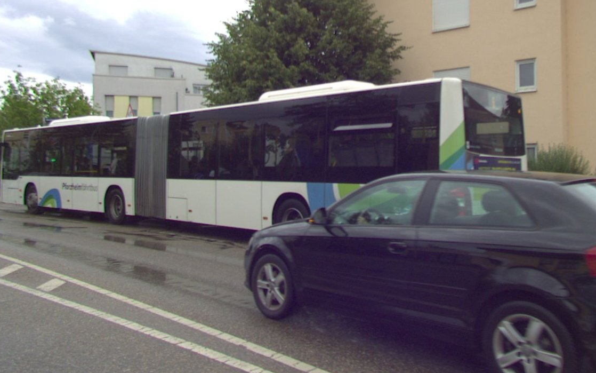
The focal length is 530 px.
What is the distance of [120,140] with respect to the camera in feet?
51.3

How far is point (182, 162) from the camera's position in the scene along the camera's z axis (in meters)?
12.1

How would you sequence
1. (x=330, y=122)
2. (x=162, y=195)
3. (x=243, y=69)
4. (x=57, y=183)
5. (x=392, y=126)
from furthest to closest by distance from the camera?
(x=243, y=69) → (x=57, y=183) → (x=162, y=195) → (x=330, y=122) → (x=392, y=126)

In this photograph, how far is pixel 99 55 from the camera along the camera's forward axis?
50.2 meters

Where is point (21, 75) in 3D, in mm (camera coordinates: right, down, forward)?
(-16244, -6367, 32039)

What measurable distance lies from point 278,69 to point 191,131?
536cm

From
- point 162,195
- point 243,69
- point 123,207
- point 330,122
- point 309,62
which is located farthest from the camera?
point 309,62

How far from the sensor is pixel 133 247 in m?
14.1

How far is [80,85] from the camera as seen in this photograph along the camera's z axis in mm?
34559

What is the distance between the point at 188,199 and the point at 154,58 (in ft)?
139

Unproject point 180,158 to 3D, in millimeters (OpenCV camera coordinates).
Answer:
(-2679, -641, 12381)

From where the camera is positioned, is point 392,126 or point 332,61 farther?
point 332,61

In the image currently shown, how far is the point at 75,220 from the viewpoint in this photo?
16.2m

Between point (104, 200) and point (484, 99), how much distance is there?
10965mm

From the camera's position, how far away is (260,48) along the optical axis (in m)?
17.2

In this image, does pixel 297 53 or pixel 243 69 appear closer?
pixel 297 53

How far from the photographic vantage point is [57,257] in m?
16.3

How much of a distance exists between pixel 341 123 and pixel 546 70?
31.0 feet

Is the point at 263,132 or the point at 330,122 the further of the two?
the point at 263,132

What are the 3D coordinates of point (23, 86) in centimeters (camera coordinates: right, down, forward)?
(-1610, -576, 3210)

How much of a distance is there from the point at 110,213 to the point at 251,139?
4.21 m

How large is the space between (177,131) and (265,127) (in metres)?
2.14

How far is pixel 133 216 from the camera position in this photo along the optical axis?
1391cm
